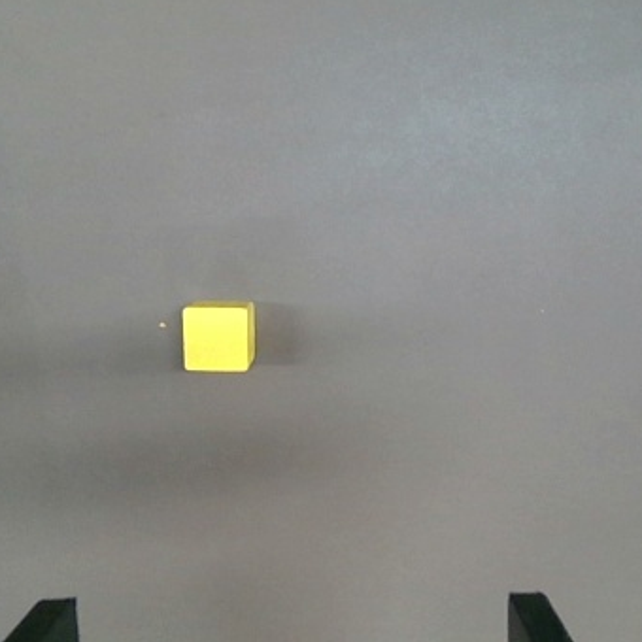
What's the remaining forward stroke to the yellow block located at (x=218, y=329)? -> approximately 393mm
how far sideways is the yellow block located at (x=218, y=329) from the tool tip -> left 79mm
